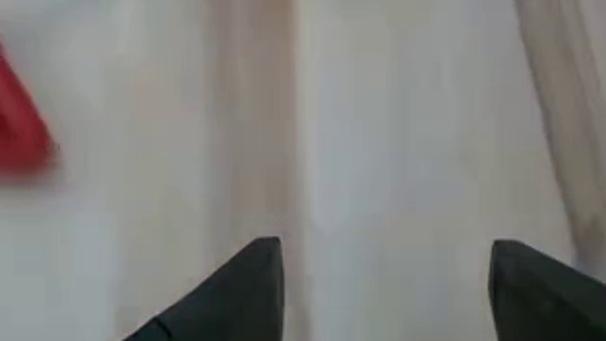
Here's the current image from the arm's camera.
Estimate depth: pixel <68, 163>. Measure in m.
Answer:
It's roughly 0.152 metres from the lens.
Estimate depth: pixel <219, 41>. Measure in m.
Answer:
It's roughly 0.172 metres from the lens.
Estimate depth: pixel <341, 233>. Measure in m.
Answer:
It's roughly 0.150 metres from the lens.
Estimate depth: pixel <473, 154>. Measure in m.
Answer:
It's roughly 0.163 metres from the lens.
Estimate depth: pixel <210, 28>. Measure in m.
Answer:
It's roughly 0.174 metres from the lens.
Estimate depth: pixel <519, 115>. Measure in m.
Answer:
It's roughly 0.169 metres from the lens.
